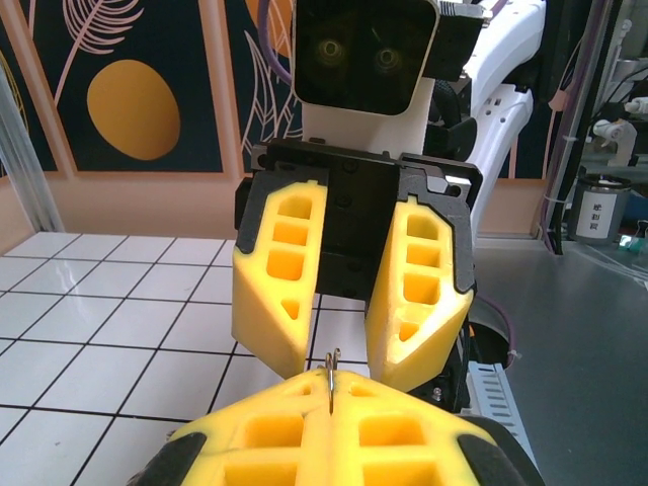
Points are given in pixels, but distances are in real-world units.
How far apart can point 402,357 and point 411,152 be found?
0.305ft

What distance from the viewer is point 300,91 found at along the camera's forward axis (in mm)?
144

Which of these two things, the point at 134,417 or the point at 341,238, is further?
the point at 134,417

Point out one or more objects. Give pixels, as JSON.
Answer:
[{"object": "thin metal keyring", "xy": [333, 366]}]

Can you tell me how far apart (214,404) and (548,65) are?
1.653 ft

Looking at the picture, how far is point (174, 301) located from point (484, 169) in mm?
465

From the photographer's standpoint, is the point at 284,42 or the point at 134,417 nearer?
the point at 134,417

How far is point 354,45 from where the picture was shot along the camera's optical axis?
0.128 metres

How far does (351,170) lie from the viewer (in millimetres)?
156

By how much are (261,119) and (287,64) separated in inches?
4.18

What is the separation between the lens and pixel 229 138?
74.2cm

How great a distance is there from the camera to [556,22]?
379mm

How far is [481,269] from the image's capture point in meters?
0.664

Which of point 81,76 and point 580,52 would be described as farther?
point 81,76

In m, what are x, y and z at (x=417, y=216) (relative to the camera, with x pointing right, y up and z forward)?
(0.033, 0.010, 0.137)

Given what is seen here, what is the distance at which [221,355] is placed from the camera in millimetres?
504

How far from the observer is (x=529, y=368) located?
0.478 metres

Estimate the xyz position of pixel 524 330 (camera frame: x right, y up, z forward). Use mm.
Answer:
(272, -114, 533)
